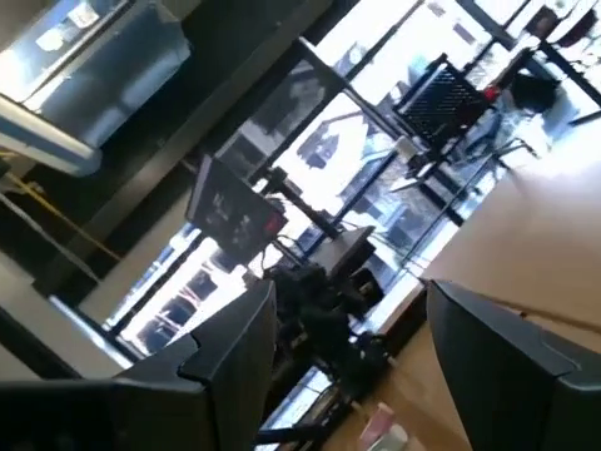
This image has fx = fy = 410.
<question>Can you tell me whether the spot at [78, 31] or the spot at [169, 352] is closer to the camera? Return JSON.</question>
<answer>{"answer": "spot at [169, 352]"}</answer>
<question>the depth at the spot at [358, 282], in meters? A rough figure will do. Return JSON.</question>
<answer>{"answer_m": 0.7}</answer>
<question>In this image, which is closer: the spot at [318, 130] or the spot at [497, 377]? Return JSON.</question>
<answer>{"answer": "spot at [497, 377]"}</answer>
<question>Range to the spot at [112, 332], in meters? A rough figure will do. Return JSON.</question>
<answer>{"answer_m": 3.6}</answer>
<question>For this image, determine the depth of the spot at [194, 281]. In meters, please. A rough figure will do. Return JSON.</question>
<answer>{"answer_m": 3.6}</answer>
